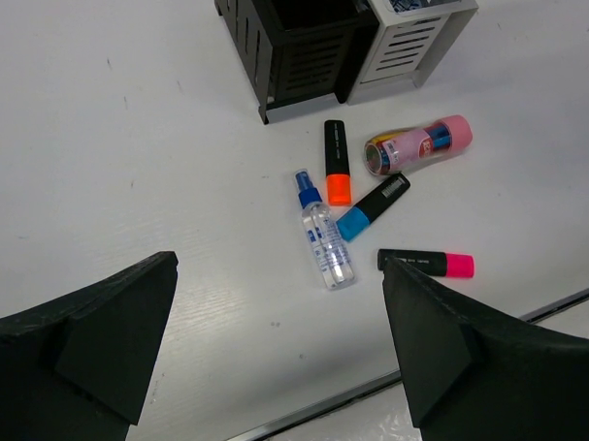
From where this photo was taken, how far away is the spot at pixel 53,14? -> roughly 0.455 m
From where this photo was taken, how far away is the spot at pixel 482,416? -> roughly 0.072 m
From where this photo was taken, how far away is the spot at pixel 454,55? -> roughly 0.515 m
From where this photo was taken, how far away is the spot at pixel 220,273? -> roughly 0.390 m
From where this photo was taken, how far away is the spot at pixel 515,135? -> roughly 0.490 m
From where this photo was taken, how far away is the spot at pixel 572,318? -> roughly 0.422 m
